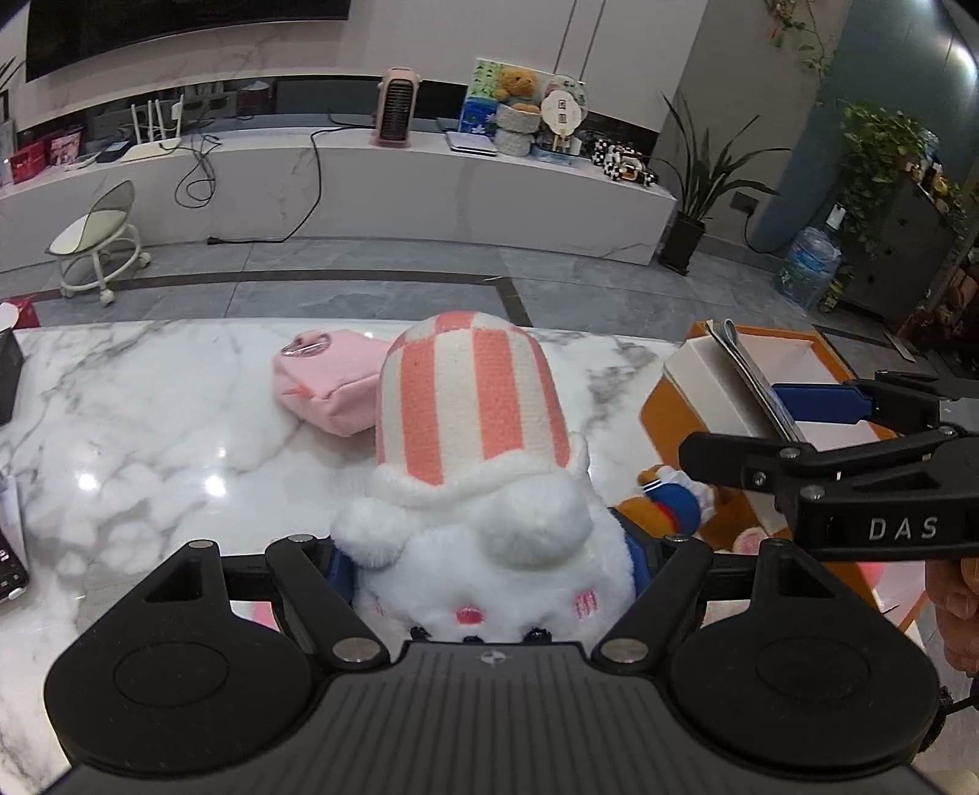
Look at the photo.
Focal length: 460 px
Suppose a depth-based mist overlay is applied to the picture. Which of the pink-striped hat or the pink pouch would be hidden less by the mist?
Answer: the pink-striped hat
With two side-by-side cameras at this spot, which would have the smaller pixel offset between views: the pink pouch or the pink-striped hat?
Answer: the pink pouch
